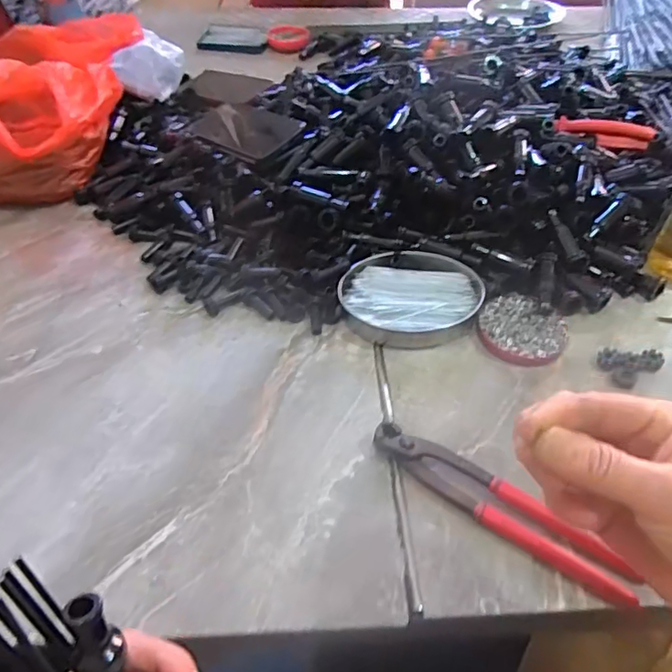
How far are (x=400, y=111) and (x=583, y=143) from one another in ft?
0.673

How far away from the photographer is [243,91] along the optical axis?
846 millimetres

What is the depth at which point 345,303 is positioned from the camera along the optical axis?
521 mm

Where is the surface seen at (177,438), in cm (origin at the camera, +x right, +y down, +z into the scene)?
(-12.7, 8.2, 43.5)

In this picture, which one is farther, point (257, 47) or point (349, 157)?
point (257, 47)

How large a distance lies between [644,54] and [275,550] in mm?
1004

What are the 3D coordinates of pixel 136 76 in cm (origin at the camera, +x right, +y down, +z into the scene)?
(-29.3, -38.2, 80.3)

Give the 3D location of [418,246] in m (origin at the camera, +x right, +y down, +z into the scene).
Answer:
(0.085, -0.091, 0.559)

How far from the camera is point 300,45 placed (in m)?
0.970

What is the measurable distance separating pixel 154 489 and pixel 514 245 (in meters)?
0.421

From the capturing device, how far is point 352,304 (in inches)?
20.52

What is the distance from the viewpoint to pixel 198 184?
633 mm

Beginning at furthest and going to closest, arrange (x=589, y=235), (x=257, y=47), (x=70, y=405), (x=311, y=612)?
(x=257, y=47), (x=589, y=235), (x=70, y=405), (x=311, y=612)

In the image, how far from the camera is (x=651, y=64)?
900 mm

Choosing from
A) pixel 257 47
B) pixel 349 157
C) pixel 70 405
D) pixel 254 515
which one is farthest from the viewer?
pixel 257 47

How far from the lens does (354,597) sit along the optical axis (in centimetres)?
35.7

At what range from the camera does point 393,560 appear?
0.372 metres

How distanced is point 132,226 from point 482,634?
0.844 metres

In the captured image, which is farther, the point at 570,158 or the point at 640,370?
the point at 570,158

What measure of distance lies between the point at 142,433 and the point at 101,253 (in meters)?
0.247

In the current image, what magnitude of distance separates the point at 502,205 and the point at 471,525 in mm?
317

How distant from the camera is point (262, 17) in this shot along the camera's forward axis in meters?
1.095

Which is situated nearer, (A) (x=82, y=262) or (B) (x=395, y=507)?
(B) (x=395, y=507)
